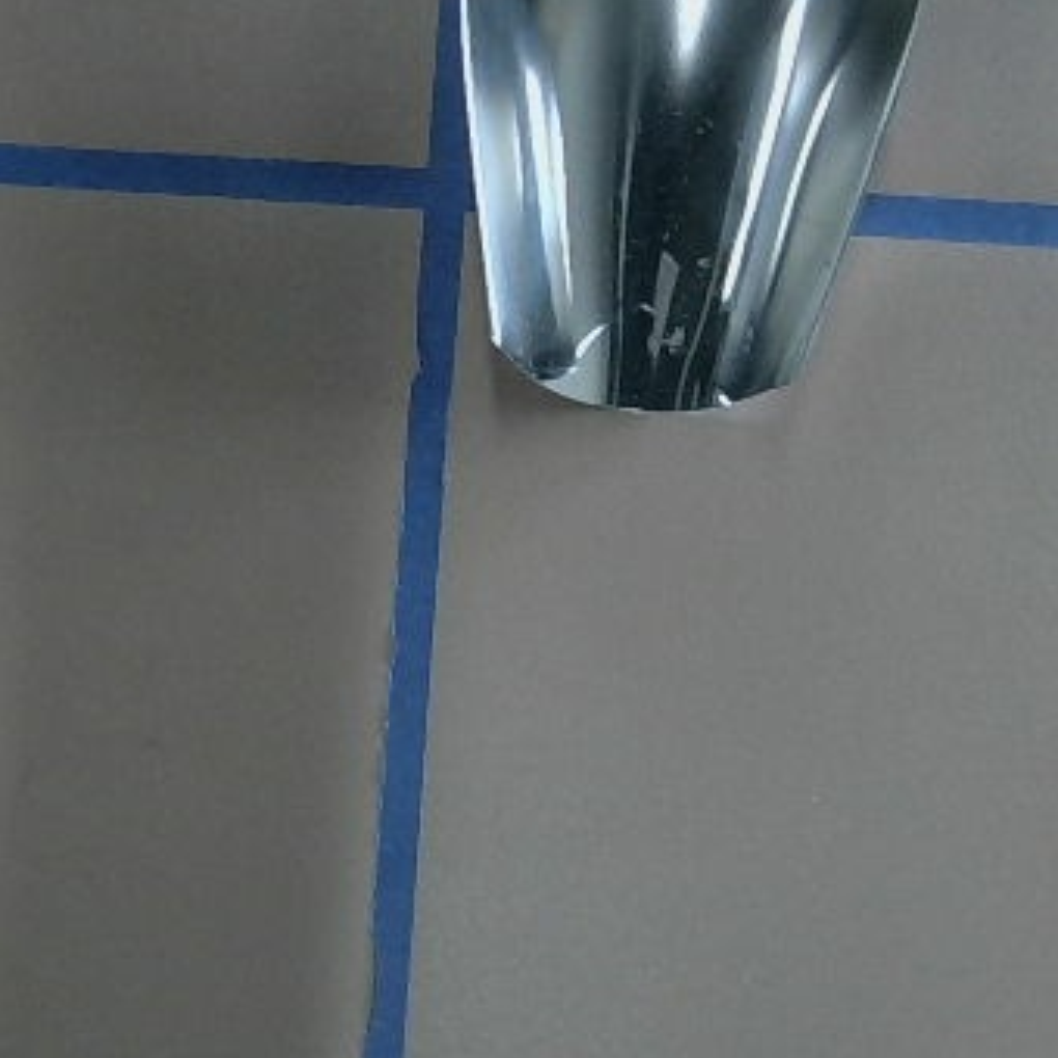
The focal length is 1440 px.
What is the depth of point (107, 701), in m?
0.35
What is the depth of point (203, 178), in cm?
35.4
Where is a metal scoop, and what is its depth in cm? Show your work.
Position in the image: (698, 63)
Opposite edges: (462, 12), (916, 12)
Size in the image = 916 - 462 = 454 px
Actual size ≈ 9.6 cm
Depth = focal length · actual size / size in the image = 1440 · 9.6 / 454 = 30.4 cm
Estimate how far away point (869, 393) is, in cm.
34.2
